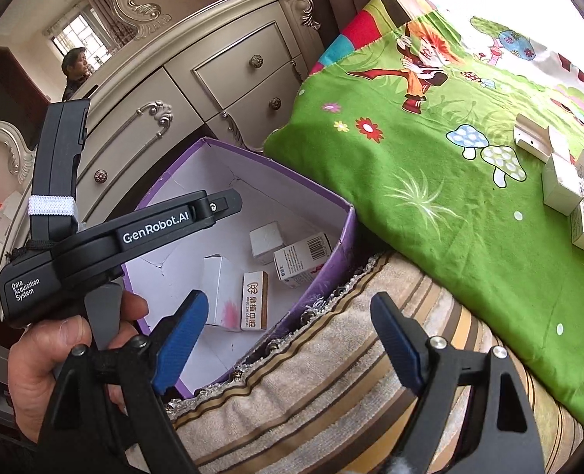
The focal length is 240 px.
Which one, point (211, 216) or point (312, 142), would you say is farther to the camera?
point (312, 142)

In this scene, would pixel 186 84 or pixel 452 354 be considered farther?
pixel 186 84

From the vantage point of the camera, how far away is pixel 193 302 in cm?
9.9

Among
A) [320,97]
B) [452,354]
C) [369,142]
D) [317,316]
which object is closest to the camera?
[452,354]

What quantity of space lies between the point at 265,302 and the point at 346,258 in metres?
0.144

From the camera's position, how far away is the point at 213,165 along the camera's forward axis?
1.292 feet

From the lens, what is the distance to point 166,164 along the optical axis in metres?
0.422

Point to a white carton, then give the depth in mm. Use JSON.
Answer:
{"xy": [219, 292], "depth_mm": 273}

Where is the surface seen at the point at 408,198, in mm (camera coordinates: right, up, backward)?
(100, 32, -187)

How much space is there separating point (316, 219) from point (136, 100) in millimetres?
368

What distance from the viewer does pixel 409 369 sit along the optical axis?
67mm

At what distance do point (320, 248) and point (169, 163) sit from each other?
356 mm

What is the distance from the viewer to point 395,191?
0.193 m

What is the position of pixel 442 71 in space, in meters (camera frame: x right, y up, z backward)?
(0.247, 0.264, -0.260)

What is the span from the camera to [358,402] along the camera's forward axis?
0.303ft

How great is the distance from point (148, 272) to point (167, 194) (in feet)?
0.457

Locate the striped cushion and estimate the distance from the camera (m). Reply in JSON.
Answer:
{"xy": [325, 393], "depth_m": 0.101}

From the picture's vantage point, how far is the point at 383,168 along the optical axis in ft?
0.665

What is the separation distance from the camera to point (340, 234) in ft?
0.886
